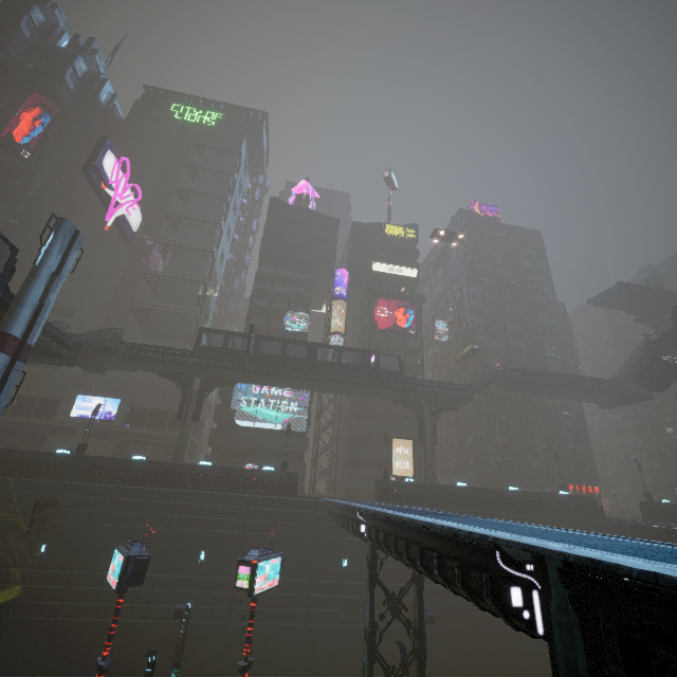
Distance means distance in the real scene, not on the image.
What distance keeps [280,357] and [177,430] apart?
2025 centimetres

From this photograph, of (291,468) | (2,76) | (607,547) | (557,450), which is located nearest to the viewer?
(607,547)

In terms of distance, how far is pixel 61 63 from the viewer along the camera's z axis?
60.6 m

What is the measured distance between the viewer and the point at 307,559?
28.5 metres

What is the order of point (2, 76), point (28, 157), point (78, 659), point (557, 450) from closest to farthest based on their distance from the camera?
point (78, 659), point (557, 450), point (28, 157), point (2, 76)

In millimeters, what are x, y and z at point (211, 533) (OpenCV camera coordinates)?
(-10461, 16018, 27781)

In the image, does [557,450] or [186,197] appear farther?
[186,197]

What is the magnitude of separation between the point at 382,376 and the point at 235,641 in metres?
25.3

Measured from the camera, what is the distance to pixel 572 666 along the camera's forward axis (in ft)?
20.1

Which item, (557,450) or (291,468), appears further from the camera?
(557,450)

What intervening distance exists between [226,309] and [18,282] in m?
35.5

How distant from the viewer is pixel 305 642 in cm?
2630

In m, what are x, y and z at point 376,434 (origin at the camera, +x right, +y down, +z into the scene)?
(4.91, 12.52, 44.28)

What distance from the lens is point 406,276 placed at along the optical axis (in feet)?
180

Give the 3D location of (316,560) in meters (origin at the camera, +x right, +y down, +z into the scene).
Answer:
(-1.83, 18.70, 28.56)

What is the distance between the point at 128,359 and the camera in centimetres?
3344

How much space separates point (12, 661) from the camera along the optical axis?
2306cm

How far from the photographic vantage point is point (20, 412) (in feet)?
138

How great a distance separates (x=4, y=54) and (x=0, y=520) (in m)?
82.0

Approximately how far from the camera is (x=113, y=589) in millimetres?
15453

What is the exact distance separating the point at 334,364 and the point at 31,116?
71.4 metres

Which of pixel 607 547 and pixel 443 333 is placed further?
pixel 443 333

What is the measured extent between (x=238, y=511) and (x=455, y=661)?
70.3 feet
